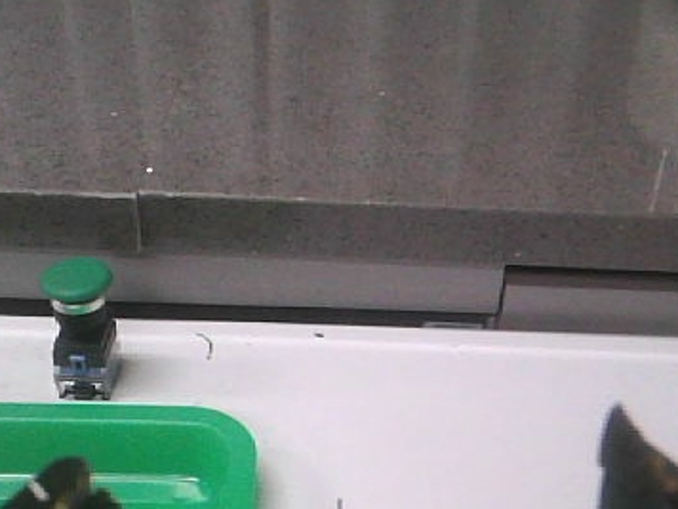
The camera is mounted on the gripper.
**Question:** Tell me how far into the scene the spot at pixel (583, 443) sits, measured from the camera. In inches, please. Round it. Number only.
**Answer:** 21

**Question:** Camera-wise, the green button at (79, 325) or the spot at pixel (294, 77), which is closer?
**Answer:** green button at (79, 325)

**Question:** How far into the scene is the spot at pixel (288, 84), counting from the camera, in inches? Round it. Number only.
**Answer:** 27

